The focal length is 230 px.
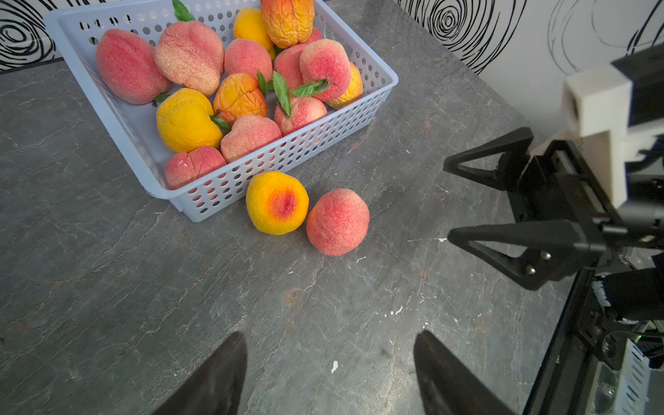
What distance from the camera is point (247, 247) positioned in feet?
0.913

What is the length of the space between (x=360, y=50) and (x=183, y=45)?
0.243m

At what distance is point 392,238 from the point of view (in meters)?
0.328

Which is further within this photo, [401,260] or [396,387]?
[401,260]

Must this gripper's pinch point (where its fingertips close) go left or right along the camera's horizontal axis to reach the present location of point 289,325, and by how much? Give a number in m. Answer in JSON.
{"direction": "left", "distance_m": 0.044}

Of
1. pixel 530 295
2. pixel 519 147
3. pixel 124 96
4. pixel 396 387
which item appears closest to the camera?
pixel 519 147

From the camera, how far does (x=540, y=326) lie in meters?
0.326

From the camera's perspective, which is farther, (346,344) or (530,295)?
(530,295)

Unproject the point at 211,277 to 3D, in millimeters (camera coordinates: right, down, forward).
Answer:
(-131, 70, 256)

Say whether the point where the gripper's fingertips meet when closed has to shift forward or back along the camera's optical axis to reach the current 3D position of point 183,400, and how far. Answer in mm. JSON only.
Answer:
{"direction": "back", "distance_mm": 34}

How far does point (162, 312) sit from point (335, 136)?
0.292 m

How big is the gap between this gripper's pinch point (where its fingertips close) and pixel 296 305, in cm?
18.1

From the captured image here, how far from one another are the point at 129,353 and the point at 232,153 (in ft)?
0.676

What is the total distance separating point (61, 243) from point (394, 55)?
609 mm

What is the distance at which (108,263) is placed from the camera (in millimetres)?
240

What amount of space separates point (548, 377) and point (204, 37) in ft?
2.006

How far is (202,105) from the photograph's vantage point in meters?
0.273

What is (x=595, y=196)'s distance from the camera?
175mm

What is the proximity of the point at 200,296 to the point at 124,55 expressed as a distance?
271 mm

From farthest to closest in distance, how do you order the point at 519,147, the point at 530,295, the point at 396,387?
1. the point at 530,295
2. the point at 396,387
3. the point at 519,147

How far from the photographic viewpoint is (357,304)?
280 millimetres

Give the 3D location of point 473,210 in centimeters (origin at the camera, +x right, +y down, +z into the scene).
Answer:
(23.7, 0.2, 38.3)

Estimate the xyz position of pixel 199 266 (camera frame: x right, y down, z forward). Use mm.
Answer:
(-145, 60, 258)

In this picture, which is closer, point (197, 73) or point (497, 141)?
point (497, 141)

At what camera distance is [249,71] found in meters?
0.320

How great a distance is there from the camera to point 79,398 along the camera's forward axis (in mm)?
197

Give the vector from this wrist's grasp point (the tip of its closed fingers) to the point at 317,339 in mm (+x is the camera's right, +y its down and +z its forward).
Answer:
(-13, 84, 160)
